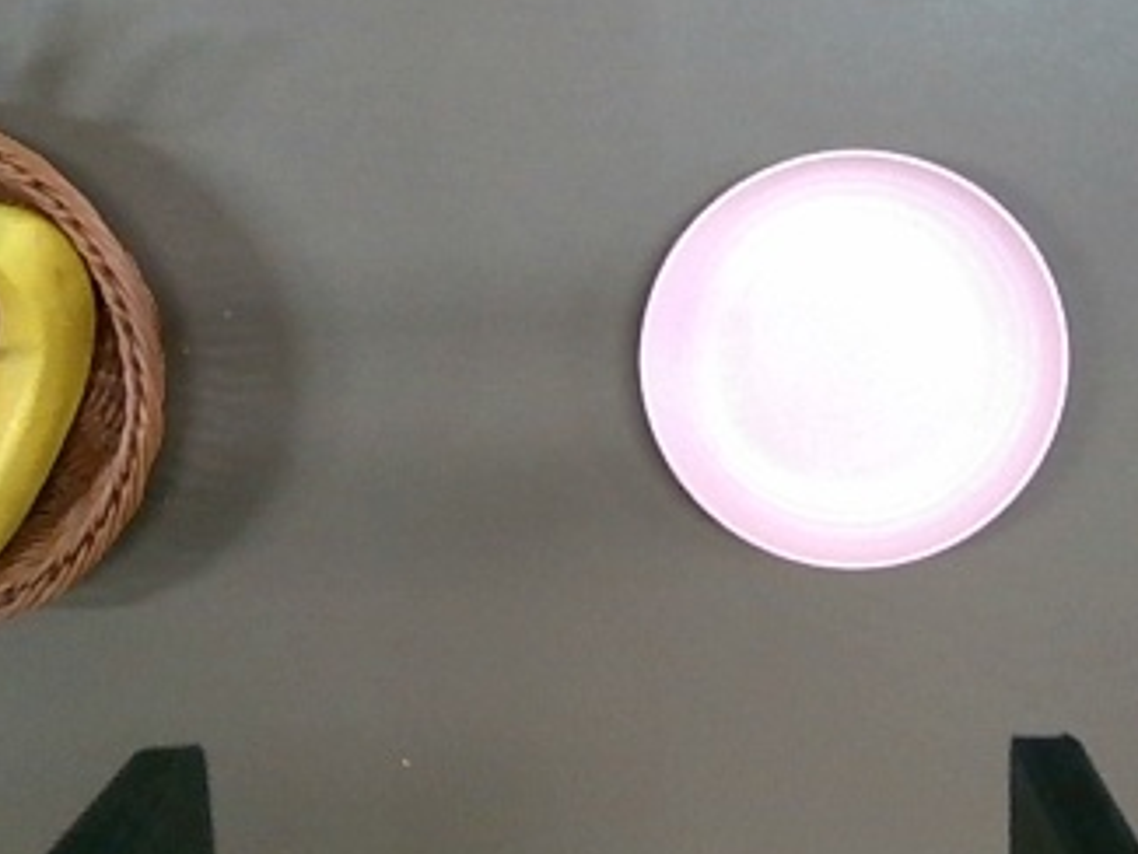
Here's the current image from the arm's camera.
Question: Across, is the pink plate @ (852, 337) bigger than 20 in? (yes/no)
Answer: no

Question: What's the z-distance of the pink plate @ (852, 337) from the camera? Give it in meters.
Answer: 0.634 m

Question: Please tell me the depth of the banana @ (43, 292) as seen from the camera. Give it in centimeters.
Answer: 60.2 cm

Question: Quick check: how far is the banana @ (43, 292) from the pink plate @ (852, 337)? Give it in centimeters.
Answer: 36.6 cm

